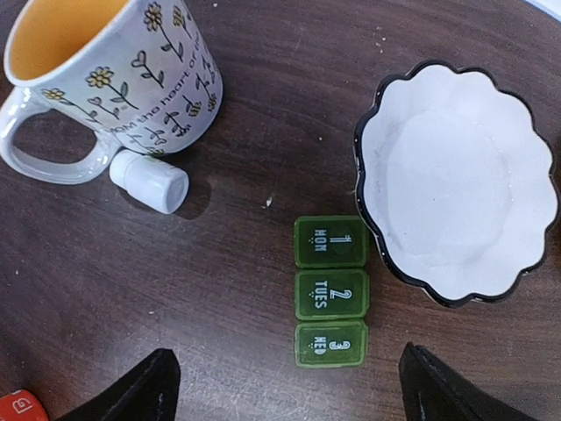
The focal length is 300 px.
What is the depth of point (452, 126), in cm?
17.3
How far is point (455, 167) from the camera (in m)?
0.173
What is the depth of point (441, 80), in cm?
15.1
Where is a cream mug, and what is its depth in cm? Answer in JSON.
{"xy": [125, 66], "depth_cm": 9.7}
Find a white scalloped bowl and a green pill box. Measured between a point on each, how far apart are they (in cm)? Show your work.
White scalloped bowl: at (457, 196), depth ≈ 17.2 cm
Green pill box: at (331, 294), depth ≈ 15.6 cm
Offset in the image plane ≈ 10.2 cm
Depth offset = 17.2 - 15.6 = 1.6 cm
Distance = √(offset in the image plane² + depth offset²) = √(10.2² + 1.6²) = 10.3 cm
